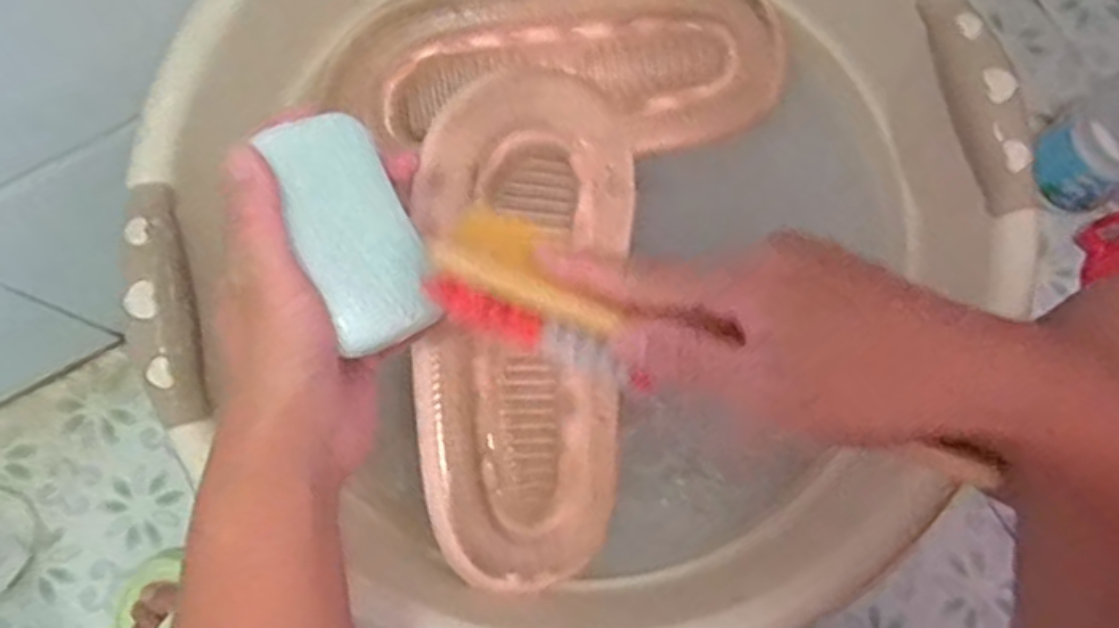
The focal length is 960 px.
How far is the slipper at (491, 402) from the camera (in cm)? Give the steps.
Edges: (521, 69), (521, 593)
Real span across the view ≈ 27.2 cm
Span in the image = 593 − 69 = 524 px
Depth = focal length × real span ÷ span in the image = 960 × 27.2 ÷ 524 = 49.8 cm
